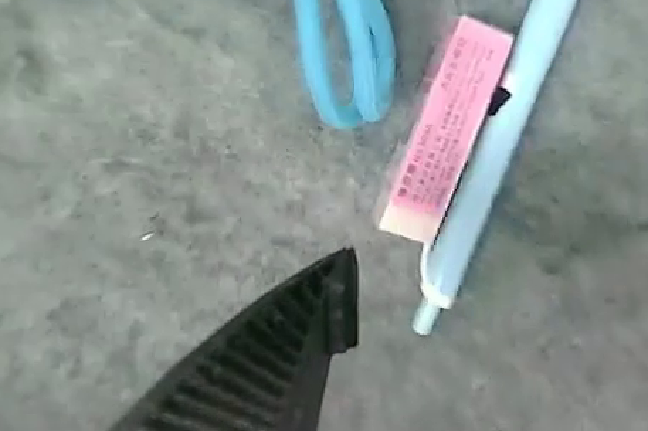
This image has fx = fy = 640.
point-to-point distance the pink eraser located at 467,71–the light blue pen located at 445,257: 2 inches
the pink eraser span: 2 inches
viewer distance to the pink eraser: 6 inches
